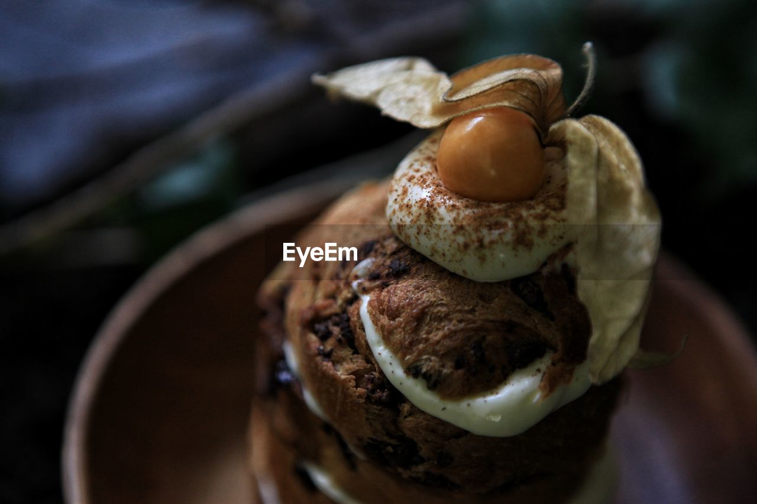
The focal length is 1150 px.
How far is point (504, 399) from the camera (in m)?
0.19
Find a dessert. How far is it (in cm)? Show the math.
Position in the image: (459, 303)
Opposite edges: (359, 500), (589, 80)
Size in pixels = √((589 - 359)² + (500 - 80)²) = 479 px
True size ≈ 8.2 cm
Distance = focal length · true size / size in pixels = 1150 · 8.2 / 479 = 19.7 cm
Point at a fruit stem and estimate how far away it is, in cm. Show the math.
Position in the image: (587, 81)
Opposite edges: (568, 116), (592, 45)
Size in pixels = √((592 - 568)² + (116 - 45)²) = 75 px
True size ≈ 1.3 cm
Distance = focal length · true size / size in pixels = 1150 · 1.3 / 75 = 19.9 cm
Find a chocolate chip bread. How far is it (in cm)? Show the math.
Position in the image: (427, 350)
Opposite edges: (264, 322), (603, 431)
Size in pixels = √((603 - 264)² + (431 - 322)²) = 356 px
True size ≈ 6.3 cm
Distance = focal length · true size / size in pixels = 1150 · 6.3 / 356 = 20.4 cm
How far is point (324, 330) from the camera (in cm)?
21.0
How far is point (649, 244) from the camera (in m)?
0.19
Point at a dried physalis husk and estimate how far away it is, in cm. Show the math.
Position in the image: (586, 165)
Opposite edges: (419, 59), (662, 358)
Size in pixels = √((662 - 419)² + (358 - 59)²) = 385 px
True size ≈ 6.4 cm
Distance = focal length · true size / size in pixels = 1150 · 6.4 / 385 = 19.1 cm
